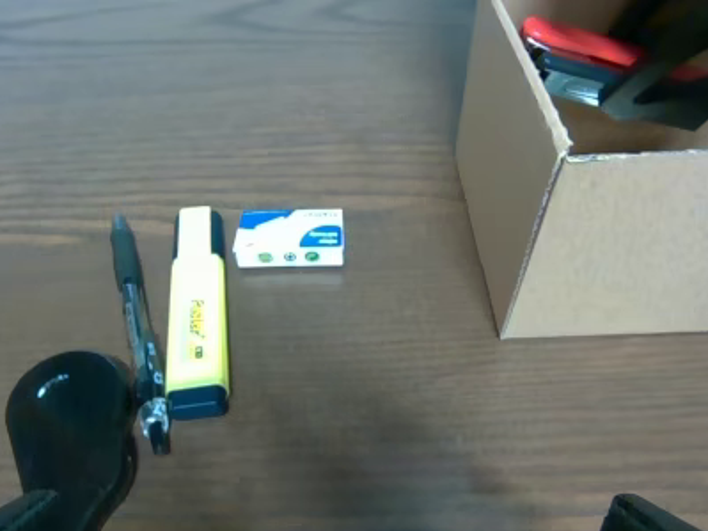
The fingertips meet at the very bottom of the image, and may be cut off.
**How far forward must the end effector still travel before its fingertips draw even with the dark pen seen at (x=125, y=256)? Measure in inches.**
Approx. 7.7 inches

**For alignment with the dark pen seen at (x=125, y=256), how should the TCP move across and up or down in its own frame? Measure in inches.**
4.0 inches left and 1.0 inches down

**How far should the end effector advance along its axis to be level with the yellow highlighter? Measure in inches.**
Approx. 6.0 inches

